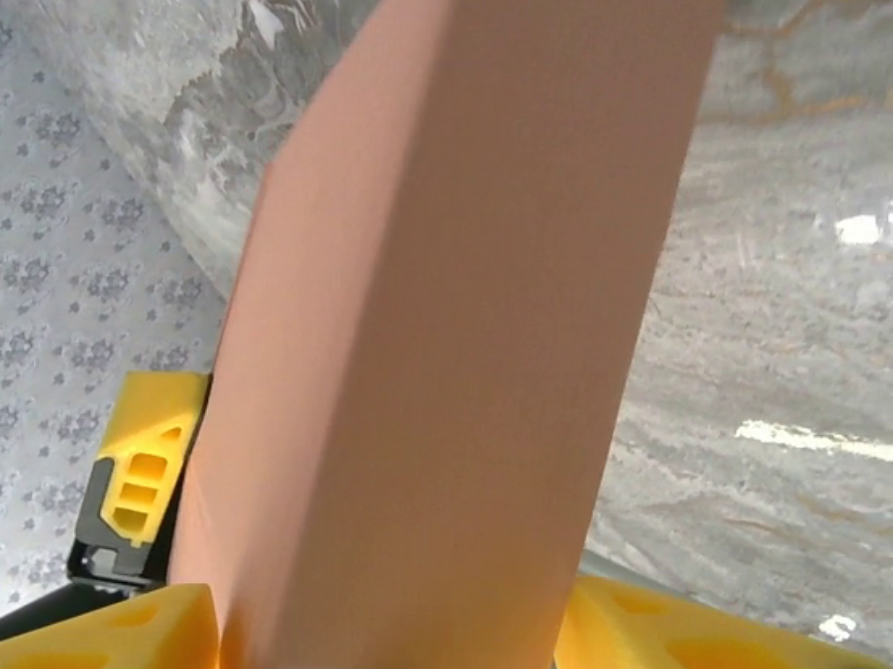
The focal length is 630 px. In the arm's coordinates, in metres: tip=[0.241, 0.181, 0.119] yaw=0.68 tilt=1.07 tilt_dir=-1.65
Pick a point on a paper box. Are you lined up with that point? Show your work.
Paper box: at (457, 338)
Where the gripper would land if lowered vertically: (815, 230)
Offset right in the picture ≈ -0.017 m
Offset up in the picture ≈ 0.032 m, after correcting for the viewing angle (in raw pixels, the point is below the landing spot)
Picture right, in the arm's axes = (cos(yaw), sin(yaw)) = (cos(0.68), sin(0.68)) = (0.778, 0.629)
Picture up, in the arm's axes = (-sin(yaw), cos(yaw)) = (-0.629, 0.778)
Move = offset right * picture right + offset up * picture up = -0.017 * (0.778, 0.629) + 0.032 * (-0.629, 0.778) = (-0.033, 0.014) m
Target = tip + move = (0.241, 0.181) + (-0.033, 0.014) = (0.208, 0.195) m
Length of the move = sqrt((-0.033)^2 + 0.014^2) = 0.036 m
Lined up (within 0.02 m)? 0.036 >= 0.02, so no
